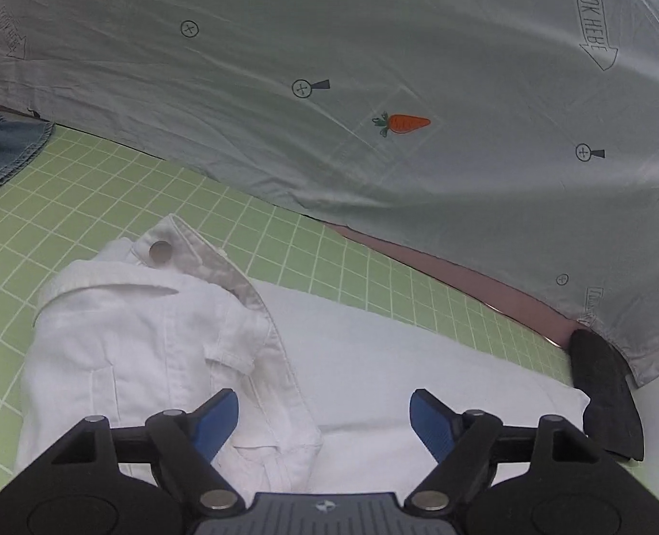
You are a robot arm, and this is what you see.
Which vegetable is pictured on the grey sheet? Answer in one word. Carrot
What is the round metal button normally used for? It is used to fasten a piece of clothing closed.
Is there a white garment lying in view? Yes, there is.
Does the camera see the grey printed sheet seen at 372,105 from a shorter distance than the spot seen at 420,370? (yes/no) no
